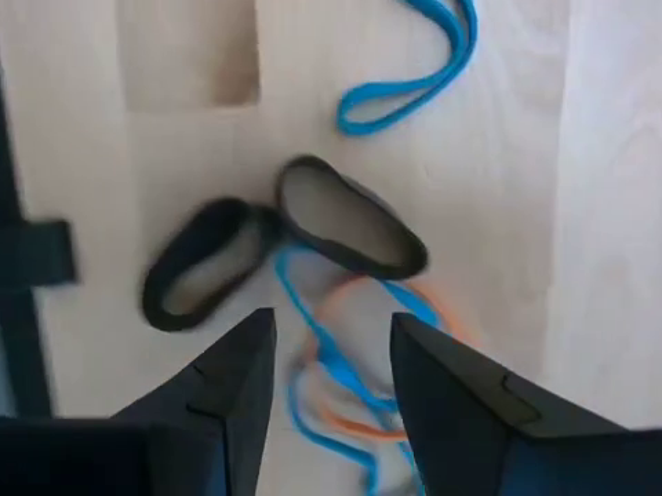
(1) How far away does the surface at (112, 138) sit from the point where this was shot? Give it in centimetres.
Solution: 14.7 centimeters
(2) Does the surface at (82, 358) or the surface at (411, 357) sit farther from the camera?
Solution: The surface at (82, 358)
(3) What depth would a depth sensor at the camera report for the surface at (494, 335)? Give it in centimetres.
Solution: 15.7 centimeters
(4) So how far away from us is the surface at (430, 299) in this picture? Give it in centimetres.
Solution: 15.5 centimeters
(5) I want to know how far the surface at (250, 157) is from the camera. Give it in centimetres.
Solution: 14.7 centimeters
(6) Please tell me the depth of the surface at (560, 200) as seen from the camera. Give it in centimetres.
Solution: 14.7 centimeters
